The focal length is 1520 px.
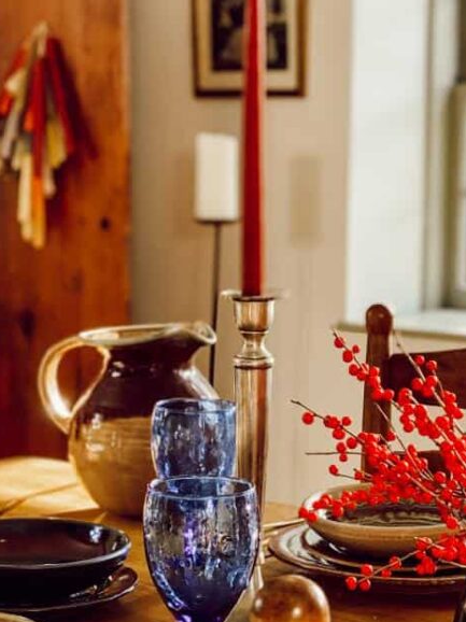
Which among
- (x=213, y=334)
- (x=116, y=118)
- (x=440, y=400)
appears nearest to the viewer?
(x=440, y=400)

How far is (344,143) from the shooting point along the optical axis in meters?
3.32

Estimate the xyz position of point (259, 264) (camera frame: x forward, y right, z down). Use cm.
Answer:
(127, 2, -4)

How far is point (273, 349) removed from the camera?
11.3 feet

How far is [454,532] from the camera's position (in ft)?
4.92

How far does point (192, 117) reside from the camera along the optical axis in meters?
3.58

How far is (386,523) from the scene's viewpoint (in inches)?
64.4

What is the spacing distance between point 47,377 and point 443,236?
186cm

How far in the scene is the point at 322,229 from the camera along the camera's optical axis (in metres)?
3.37

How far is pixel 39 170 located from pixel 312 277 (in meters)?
0.65

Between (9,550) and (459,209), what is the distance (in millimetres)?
2169

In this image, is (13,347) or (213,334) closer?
(213,334)

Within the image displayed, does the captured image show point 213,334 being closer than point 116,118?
Yes

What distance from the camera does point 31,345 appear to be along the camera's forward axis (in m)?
3.49

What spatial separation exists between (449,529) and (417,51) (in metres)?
2.15

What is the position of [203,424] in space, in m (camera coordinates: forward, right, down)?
(1.49, -0.03, 0.11)

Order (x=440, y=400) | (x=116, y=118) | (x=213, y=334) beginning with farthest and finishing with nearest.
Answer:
(x=116, y=118), (x=213, y=334), (x=440, y=400)

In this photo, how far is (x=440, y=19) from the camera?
11.5 ft

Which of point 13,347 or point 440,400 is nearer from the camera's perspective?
point 440,400

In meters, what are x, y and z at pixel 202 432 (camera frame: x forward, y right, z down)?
(1.49, -0.03, 0.12)

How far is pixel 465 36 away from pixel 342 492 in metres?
2.03

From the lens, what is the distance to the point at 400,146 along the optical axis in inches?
136

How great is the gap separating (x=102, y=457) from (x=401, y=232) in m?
1.86
